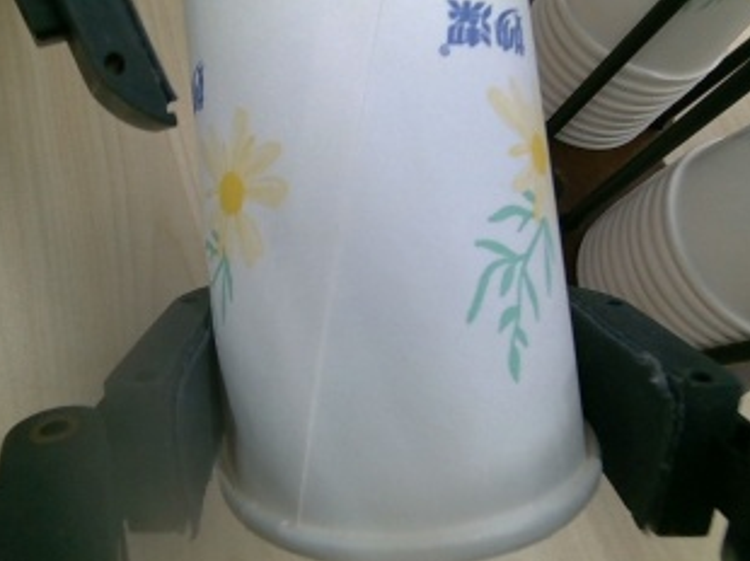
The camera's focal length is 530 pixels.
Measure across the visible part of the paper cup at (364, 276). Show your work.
Actual span ≈ 5.1 cm
Edges: (211, 289), (561, 261)
Span in pixels = √((561 - 211)² + (289 - 261)²) = 351 px
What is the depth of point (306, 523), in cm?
7.1
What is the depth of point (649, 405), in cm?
7.2
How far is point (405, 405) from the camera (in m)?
0.067
